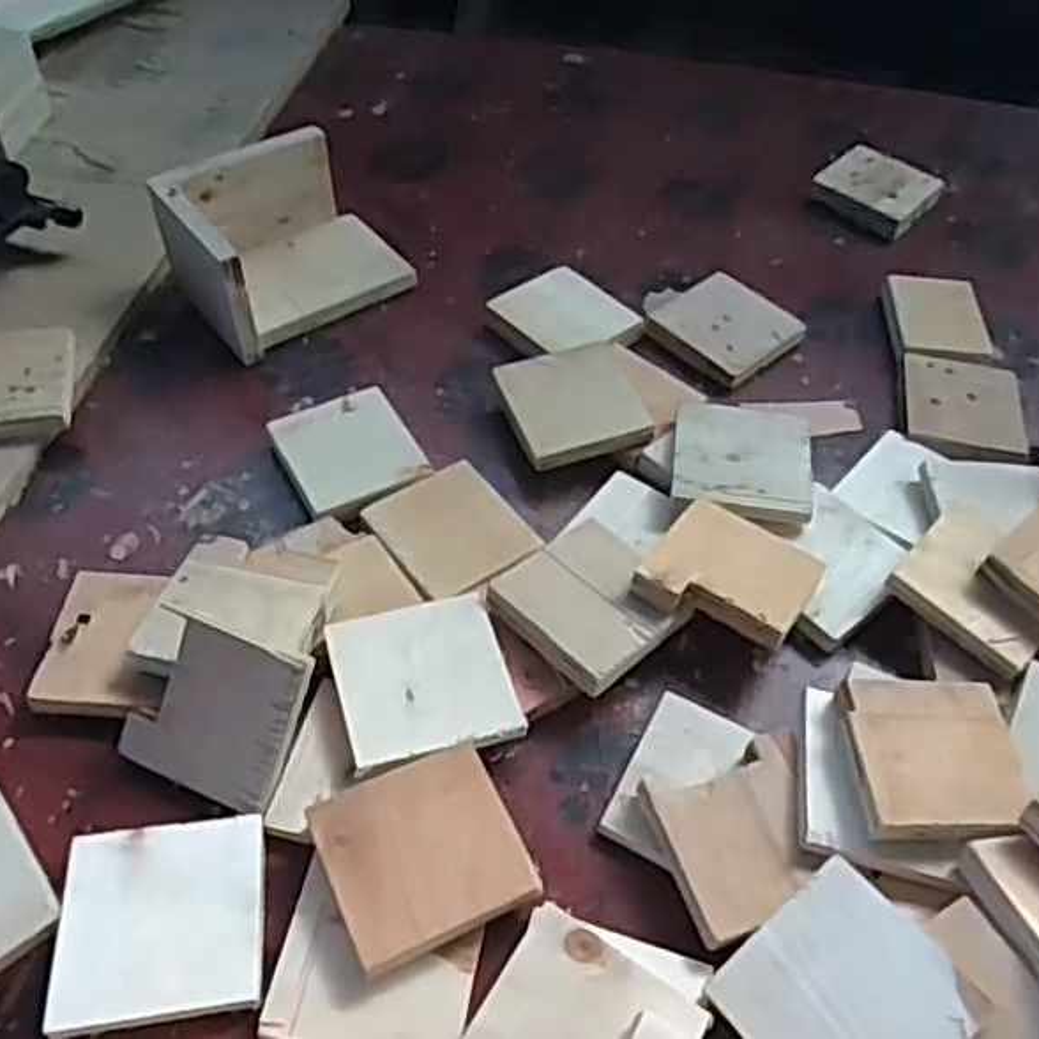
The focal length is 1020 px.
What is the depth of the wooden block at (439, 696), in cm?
56.1
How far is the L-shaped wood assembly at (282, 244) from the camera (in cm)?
77.3
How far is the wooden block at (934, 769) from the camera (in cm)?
52.4
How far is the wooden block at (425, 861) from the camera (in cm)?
49.4
